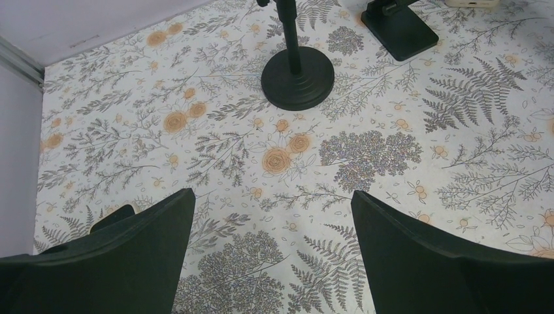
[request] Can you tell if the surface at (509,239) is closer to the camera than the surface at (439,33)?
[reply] yep
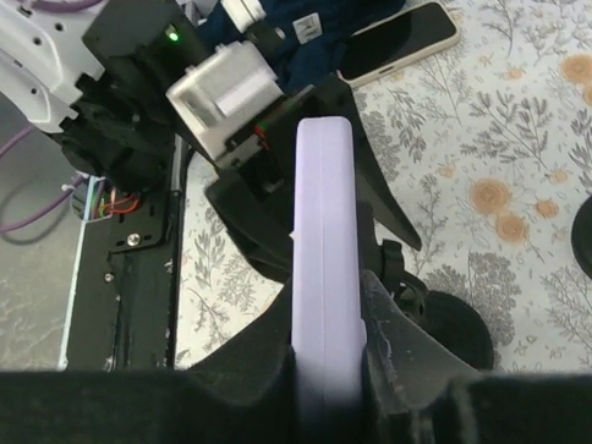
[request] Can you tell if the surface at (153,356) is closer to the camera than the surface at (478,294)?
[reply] nope
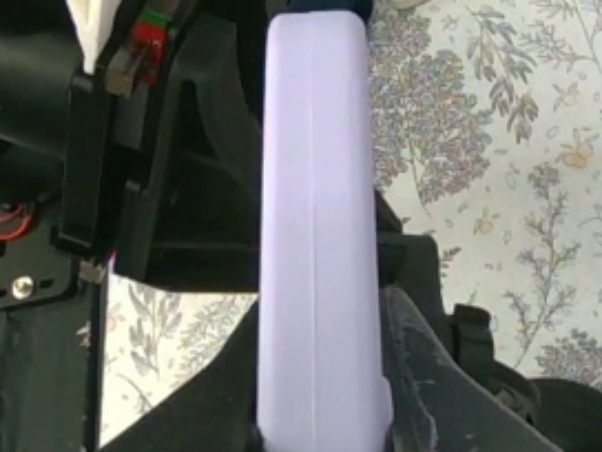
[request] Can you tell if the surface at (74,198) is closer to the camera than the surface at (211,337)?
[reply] yep
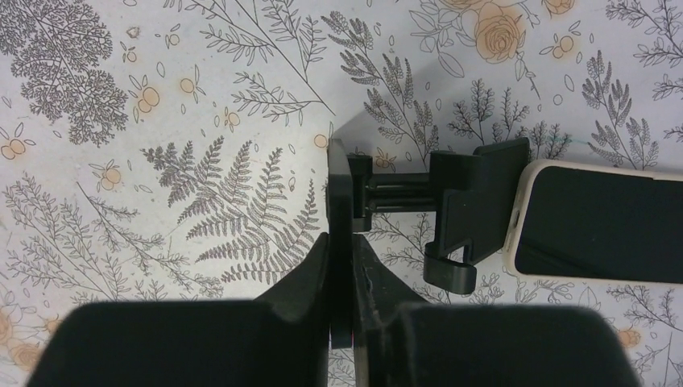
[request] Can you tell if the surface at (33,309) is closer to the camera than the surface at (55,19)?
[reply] nope
